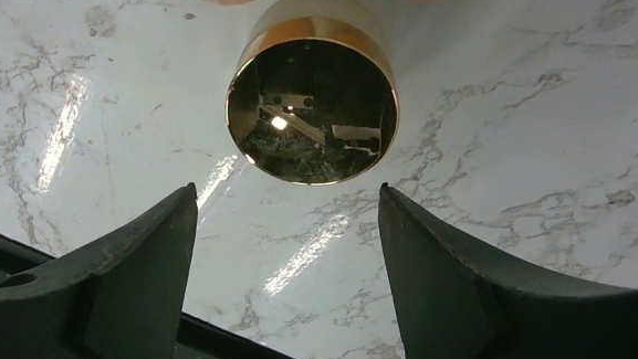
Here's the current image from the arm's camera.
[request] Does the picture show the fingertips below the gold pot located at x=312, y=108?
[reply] Yes
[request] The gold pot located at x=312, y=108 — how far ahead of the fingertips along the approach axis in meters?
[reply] Approximately 0.014 m
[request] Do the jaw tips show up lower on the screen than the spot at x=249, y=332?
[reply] No
